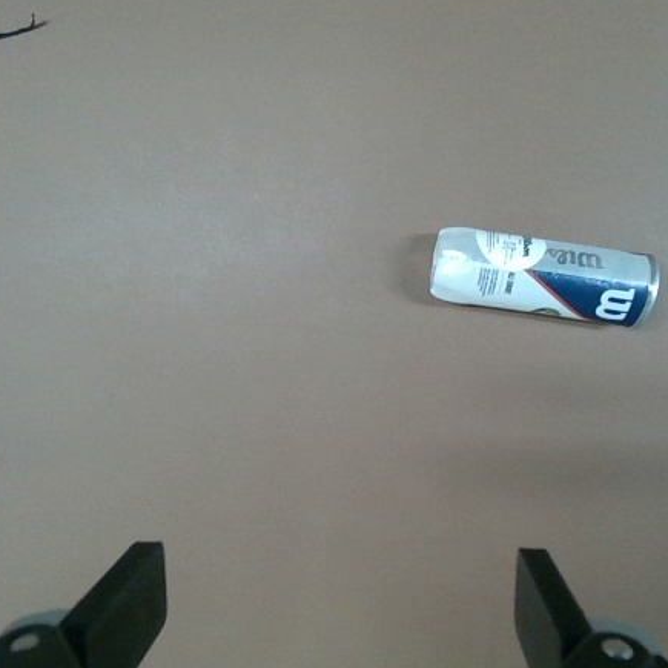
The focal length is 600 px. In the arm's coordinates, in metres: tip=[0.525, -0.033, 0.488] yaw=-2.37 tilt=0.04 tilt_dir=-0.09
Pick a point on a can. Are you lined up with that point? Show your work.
Can: pixel (482, 266)
Spot straight below the gripper: (382, 386)
Error right in the picture ≈ 0.101 m
Error up in the picture ≈ 0.121 m
Picture right, in the arm's axes = (cos(yaw), sin(yaw)) = (cos(-2.37), sin(-2.37)) = (-0.717, -0.697)
Picture up, in the arm's axes = (-sin(yaw), cos(yaw)) = (0.697, -0.717)
Move = error right · picture right + error up · picture up = 0.101 · (-0.717, -0.697) + 0.121 · (0.697, -0.717) = (0.012, -0.157) m
New position = tip + move = (0.525, -0.033) + (0.012, -0.157) = (0.537, -0.190) m
Distance to move = √(0.012² + (-0.157)²) = 0.157 m
Lined up (within 0.02 m)? 0.157 ≥ 0.02, so no
